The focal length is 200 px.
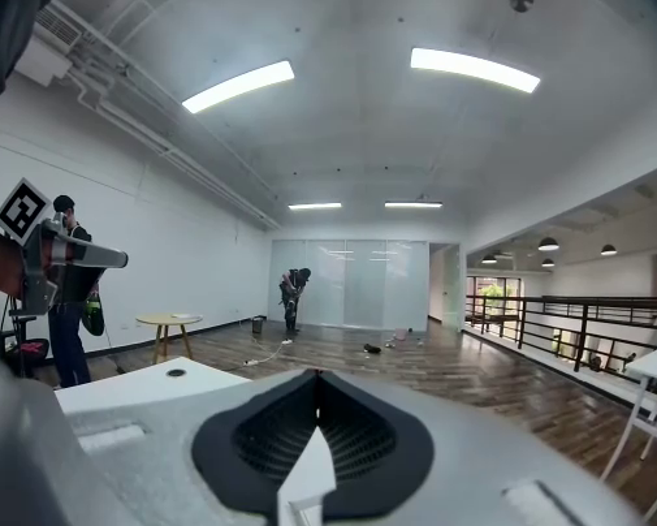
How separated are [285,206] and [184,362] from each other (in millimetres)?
5100

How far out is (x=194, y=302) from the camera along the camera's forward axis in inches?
113.85

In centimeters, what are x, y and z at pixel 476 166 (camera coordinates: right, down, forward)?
(292.3, -195.7, 326.5)

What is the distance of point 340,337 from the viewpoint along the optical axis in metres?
3.61

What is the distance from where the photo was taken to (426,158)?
338.8 cm

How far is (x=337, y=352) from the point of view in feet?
9.10

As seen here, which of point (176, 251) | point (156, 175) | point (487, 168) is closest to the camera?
point (156, 175)

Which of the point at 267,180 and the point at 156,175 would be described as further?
the point at 267,180

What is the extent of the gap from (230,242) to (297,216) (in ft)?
6.43

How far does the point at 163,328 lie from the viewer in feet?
7.44

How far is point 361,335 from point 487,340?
2.62 meters

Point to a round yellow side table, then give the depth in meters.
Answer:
(165, 320), 1.158 meters

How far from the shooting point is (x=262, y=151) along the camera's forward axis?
11.207 feet

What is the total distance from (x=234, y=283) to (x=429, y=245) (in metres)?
4.59

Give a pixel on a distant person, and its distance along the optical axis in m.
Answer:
(294, 296), 3.785 m

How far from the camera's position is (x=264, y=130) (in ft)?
9.52

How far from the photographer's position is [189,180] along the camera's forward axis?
2.75 metres

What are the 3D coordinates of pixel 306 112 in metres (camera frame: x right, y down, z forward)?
(-0.304, -2.229, 2.578)

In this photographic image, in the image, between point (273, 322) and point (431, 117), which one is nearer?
point (431, 117)
